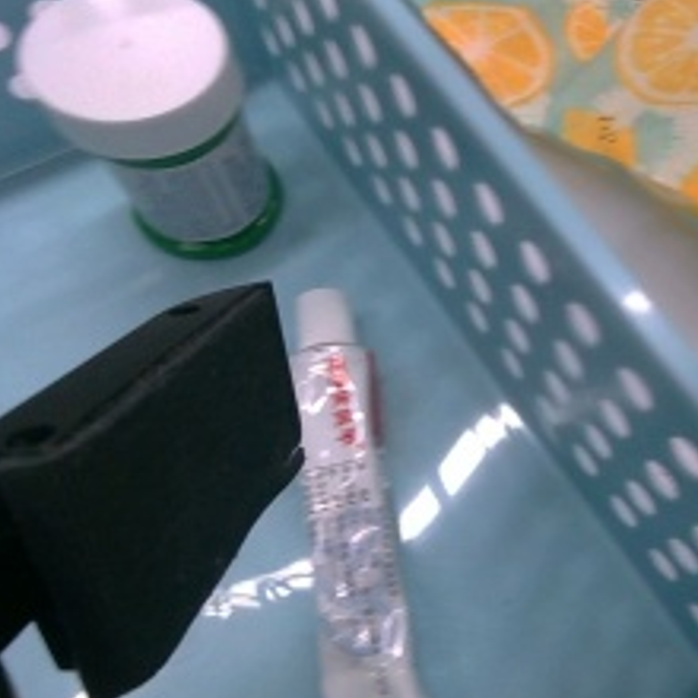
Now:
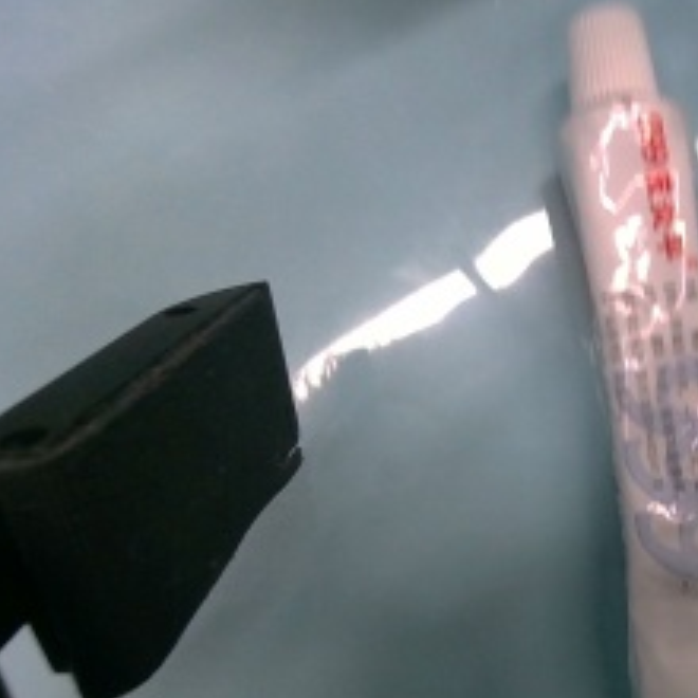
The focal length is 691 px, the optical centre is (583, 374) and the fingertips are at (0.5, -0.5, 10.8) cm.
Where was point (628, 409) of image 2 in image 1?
[318, 545]
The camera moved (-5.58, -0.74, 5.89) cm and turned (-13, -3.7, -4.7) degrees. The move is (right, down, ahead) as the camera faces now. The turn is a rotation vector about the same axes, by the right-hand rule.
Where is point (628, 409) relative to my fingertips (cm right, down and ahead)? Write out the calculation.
Match in image 1: (318, 545)
Lens distortion: small
Corrected for the turn = (318, 545) rotated by (13, 3.7, 4.7) degrees = (368, 364)
Shift in x = 368 − 628 = -260 px
Pixels from centre = 368 − 583 = -215 px
Depth = (focal length × move right − pixels from centre × move ahead) / shift = (691 × (-5.58) − (-215) × 5.89) / (-260) = (-3855.78 − (-1266.35)) / (-260) = -2589.43 / (-260) = 10.0 cm
Right of the camera = (x − centre x) × depth / focal length = (628 − 583) × 10.0 / 691 = 0.7 cm
Down from the camera = (y − centre y) × depth / focal length = (409 − 374) × 10.0 / 691 = 0.5 cm
From the fingertips = (right, down, depth) − fingertips = (0.7, 0.5, 10.0) − (0.5, -0.5, 10.8) = (0.2, 1.0, -0.8) cm
Between the fingers? yes
